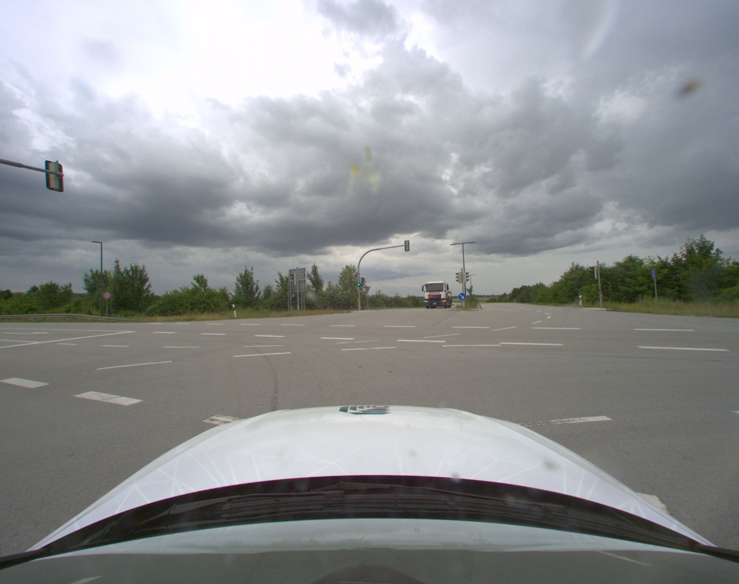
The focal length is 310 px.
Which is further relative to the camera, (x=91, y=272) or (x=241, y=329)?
(x=91, y=272)

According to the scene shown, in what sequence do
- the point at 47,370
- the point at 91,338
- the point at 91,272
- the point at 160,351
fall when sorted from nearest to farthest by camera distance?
the point at 47,370, the point at 160,351, the point at 91,338, the point at 91,272

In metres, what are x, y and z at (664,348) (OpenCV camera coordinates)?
(6.65, 1.25, 7.14)

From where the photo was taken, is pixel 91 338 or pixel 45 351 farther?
pixel 91 338

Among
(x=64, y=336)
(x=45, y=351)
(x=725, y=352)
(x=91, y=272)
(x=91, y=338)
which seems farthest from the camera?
(x=91, y=272)

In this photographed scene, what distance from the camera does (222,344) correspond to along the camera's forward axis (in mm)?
9850

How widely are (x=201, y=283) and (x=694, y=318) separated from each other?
3691 cm

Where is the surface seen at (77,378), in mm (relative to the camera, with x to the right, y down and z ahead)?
(-5904, 1727, 5994)

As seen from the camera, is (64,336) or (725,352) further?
(64,336)

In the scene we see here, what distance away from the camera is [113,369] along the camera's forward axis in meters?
6.68

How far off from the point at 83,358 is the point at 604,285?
35.6 metres

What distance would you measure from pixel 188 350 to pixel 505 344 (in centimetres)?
912

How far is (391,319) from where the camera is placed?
1735 centimetres

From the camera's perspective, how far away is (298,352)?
805 centimetres

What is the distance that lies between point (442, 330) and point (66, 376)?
10.5 m

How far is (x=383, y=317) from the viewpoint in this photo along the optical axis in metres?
19.2

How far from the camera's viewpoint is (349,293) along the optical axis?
35.2m

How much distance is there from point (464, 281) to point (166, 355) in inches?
947

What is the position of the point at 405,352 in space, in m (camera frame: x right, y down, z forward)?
(0.87, 1.48, 7.62)

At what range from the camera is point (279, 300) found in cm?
3352

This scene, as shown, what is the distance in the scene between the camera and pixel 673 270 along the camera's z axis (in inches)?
1030

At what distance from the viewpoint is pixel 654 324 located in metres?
11.5

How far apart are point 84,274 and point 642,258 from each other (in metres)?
59.5
